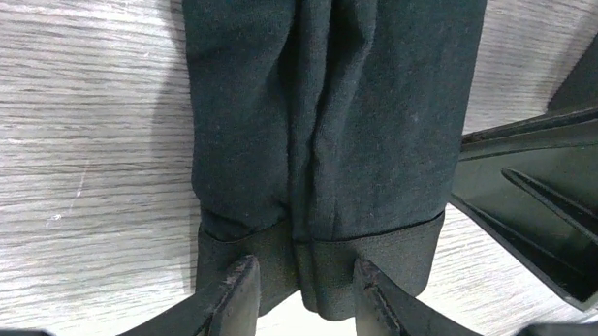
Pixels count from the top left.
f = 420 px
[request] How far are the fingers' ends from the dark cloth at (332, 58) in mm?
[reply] Approx. 69 millimetres
